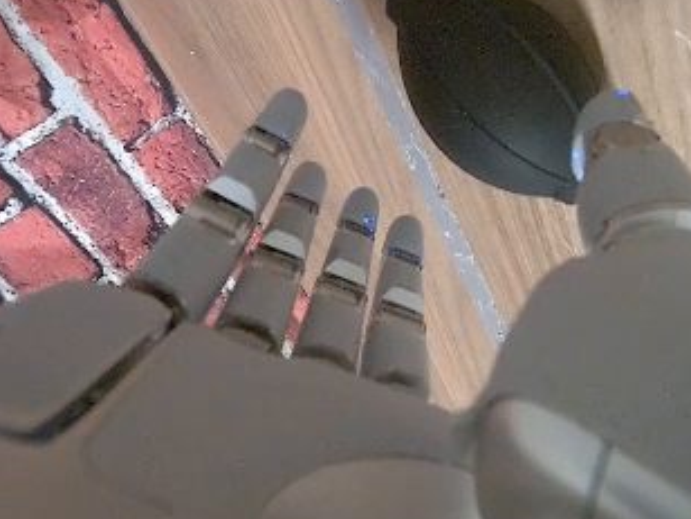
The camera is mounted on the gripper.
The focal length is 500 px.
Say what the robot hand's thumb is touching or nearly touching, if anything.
a black, rounded, ribbed object

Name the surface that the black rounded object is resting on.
a wood-grain surface

What is the distance between the black air blower near 487,79 and the spot at pixel 443,297, measured point to point?
21.2 centimetres

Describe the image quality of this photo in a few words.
slightly blurry and grainy

Depth-wise, the spot at pixel 104,39 or the spot at pixel 443,297: which comes first?
the spot at pixel 443,297

Estimate the camera's range to the black air blower near 487,79.
15.3 centimetres

